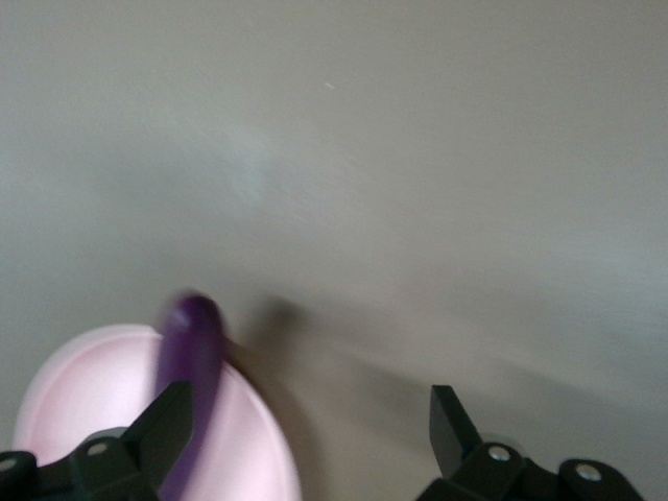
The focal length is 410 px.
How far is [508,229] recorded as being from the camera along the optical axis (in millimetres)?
224

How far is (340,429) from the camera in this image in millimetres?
249

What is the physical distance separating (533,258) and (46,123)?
1.111 feet

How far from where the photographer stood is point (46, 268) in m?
0.293

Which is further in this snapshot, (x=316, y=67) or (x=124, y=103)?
(x=124, y=103)

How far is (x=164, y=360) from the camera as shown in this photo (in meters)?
0.178

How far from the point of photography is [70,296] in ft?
0.951

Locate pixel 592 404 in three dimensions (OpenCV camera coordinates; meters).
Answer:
(0.139, 0.081, 0.218)

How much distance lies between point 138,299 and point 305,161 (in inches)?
5.89

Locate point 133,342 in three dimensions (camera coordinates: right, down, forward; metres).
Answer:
(-0.132, 0.057, 0.259)

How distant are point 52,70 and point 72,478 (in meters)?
0.299

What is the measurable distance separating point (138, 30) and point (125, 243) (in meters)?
0.144

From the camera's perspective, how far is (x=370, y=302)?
24.3 centimetres

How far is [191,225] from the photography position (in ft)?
0.875

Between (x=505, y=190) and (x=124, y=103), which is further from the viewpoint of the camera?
(x=124, y=103)

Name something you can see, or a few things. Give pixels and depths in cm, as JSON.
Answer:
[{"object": "purple eggplant", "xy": [192, 364], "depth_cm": 17.5}, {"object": "pink plate", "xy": [93, 396], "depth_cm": 27.8}]

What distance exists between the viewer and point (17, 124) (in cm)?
29.4

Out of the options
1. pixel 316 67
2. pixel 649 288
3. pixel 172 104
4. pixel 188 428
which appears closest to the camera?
pixel 188 428
